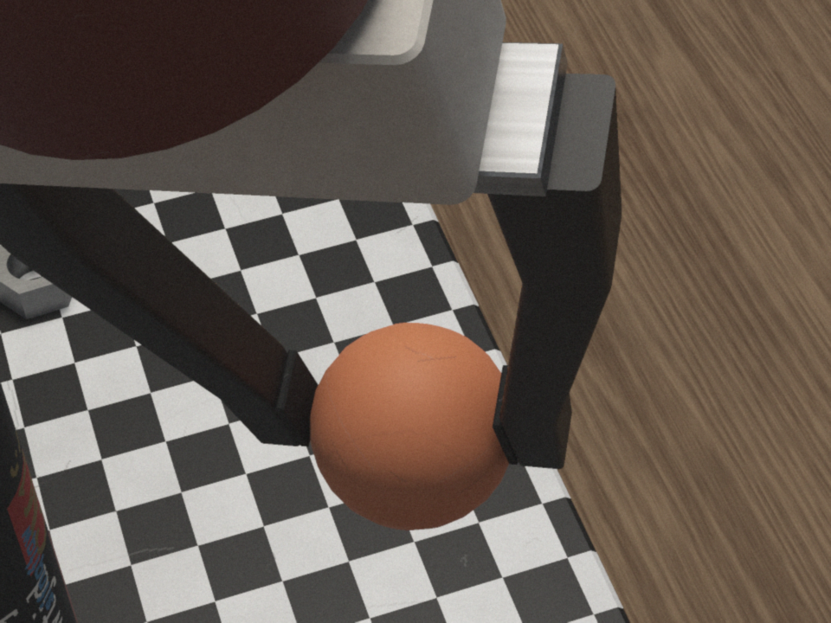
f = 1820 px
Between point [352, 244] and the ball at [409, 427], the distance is 0.289m.
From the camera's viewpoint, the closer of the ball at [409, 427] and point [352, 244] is the ball at [409, 427].
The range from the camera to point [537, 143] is 0.254m.
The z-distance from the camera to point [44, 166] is 0.262m.
